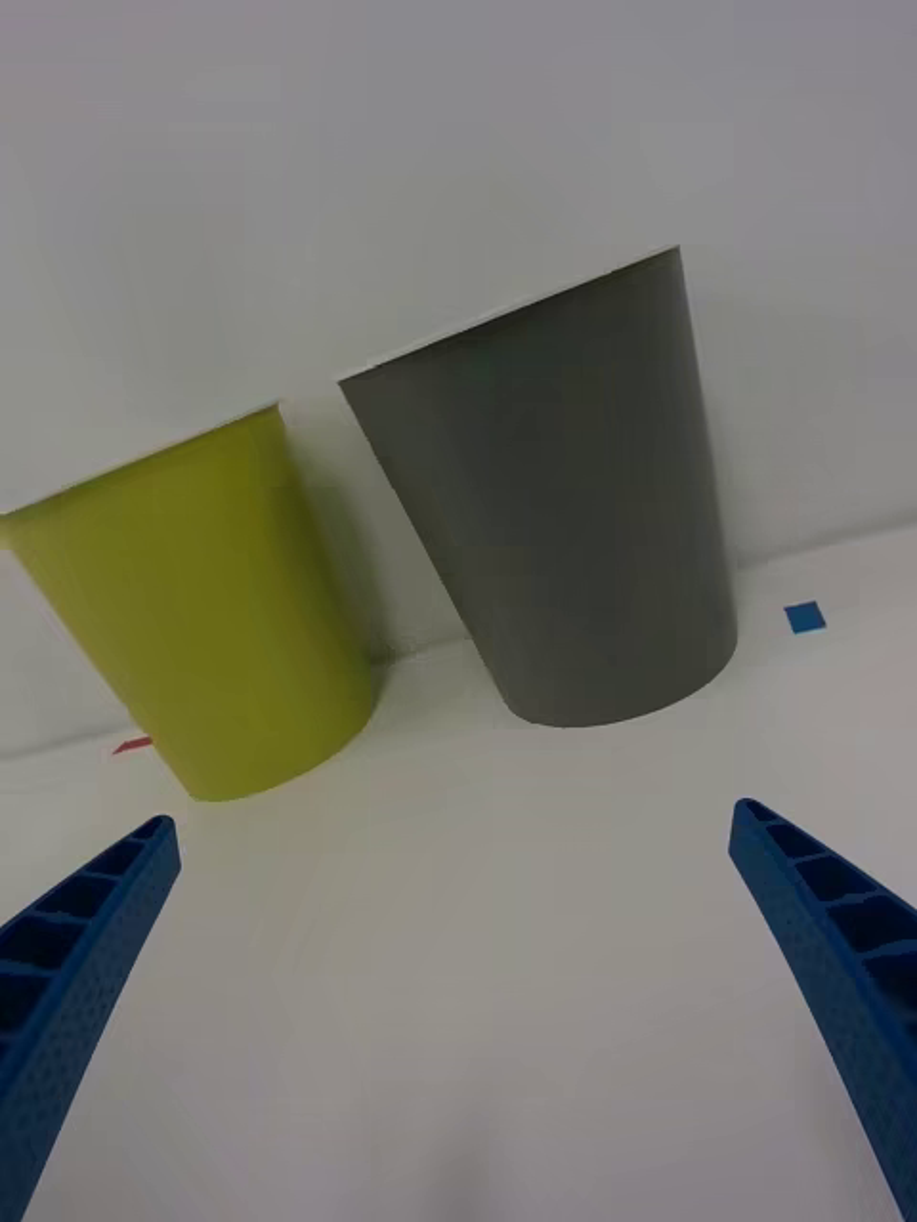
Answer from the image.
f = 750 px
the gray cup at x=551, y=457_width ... 161 mm
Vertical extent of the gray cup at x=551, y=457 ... 222 mm
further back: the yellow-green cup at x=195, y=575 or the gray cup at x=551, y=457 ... the yellow-green cup
